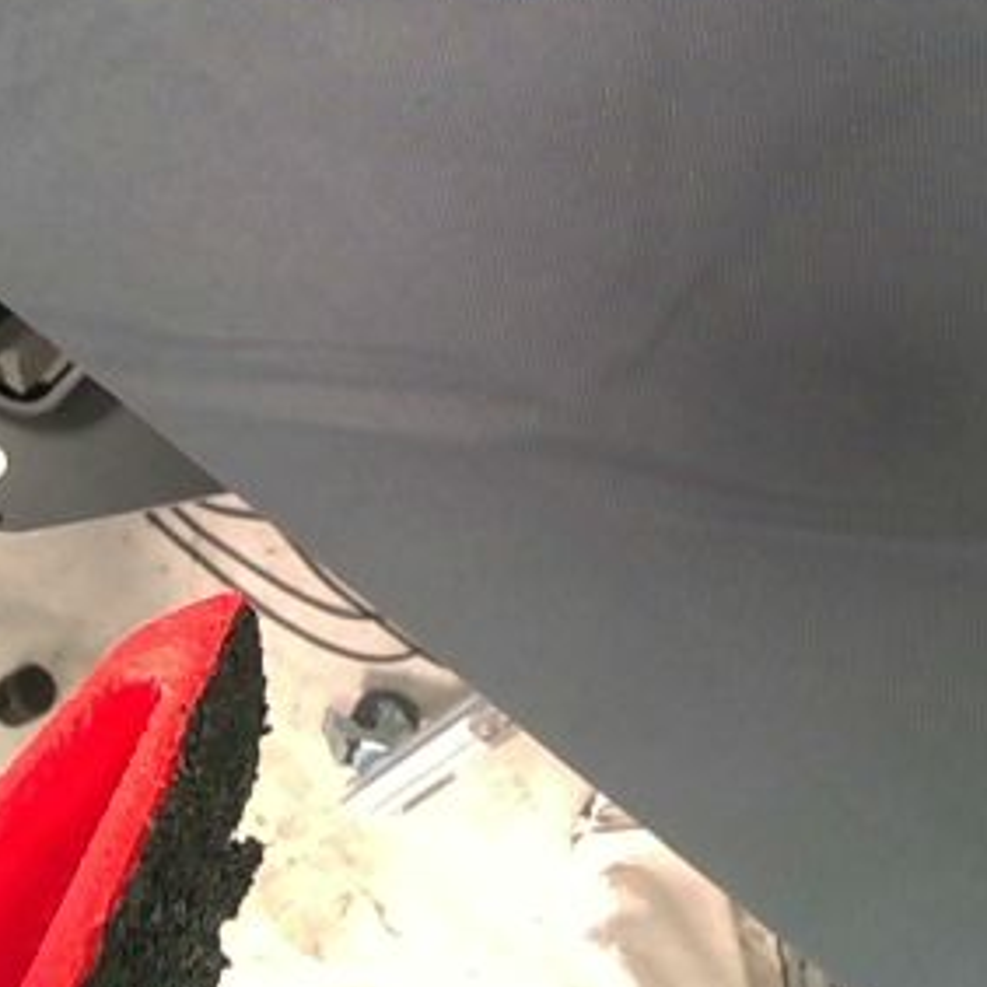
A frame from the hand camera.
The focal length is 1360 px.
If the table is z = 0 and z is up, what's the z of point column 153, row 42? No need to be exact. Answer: Its height is 0 cm.
